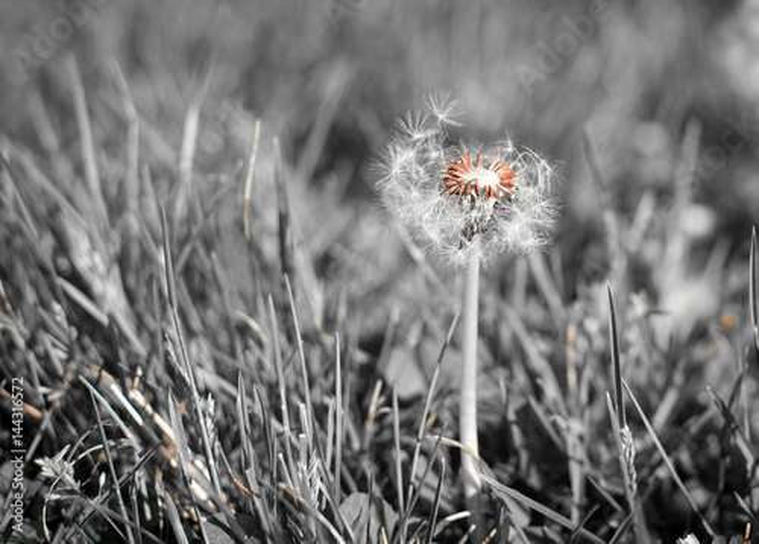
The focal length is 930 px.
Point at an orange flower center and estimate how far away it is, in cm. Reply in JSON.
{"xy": [480, 180], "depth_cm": 19.3}
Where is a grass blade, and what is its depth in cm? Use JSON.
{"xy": [668, 461], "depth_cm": 20.6}
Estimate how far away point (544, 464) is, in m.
0.25
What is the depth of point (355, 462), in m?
0.24
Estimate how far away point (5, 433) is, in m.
0.24
